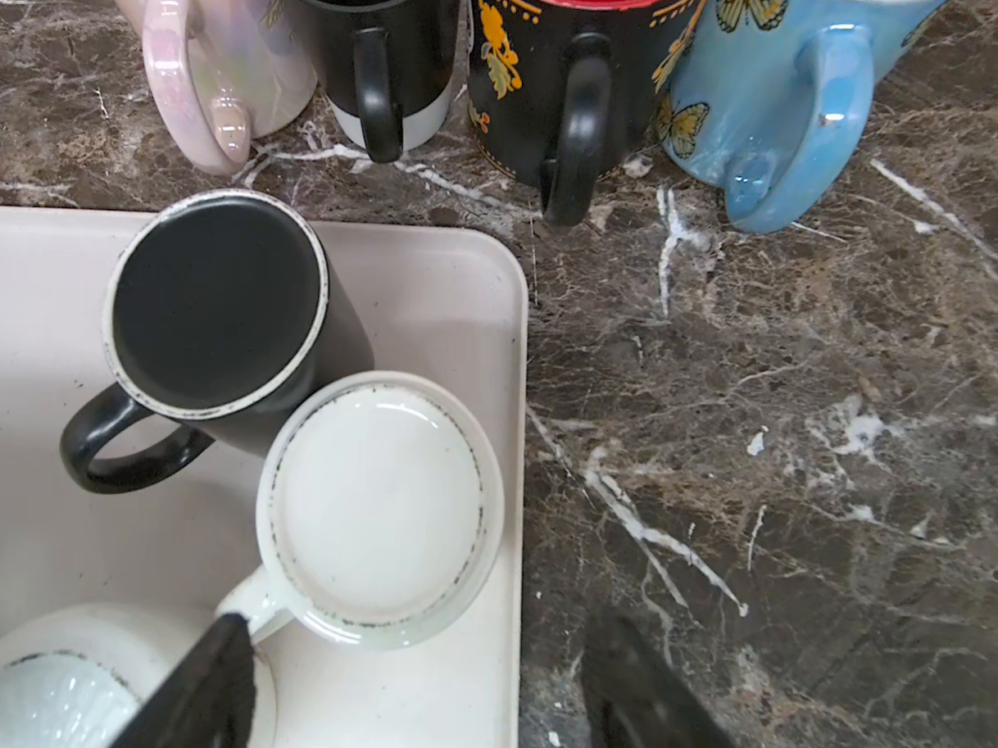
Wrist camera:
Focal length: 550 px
Q: Which side of the image centre has room free of the black mug at (232,324), right or left?
A: right
Q: Because of the black mug at (232,324), which side of the frame is the safe lane, left or right?
A: right
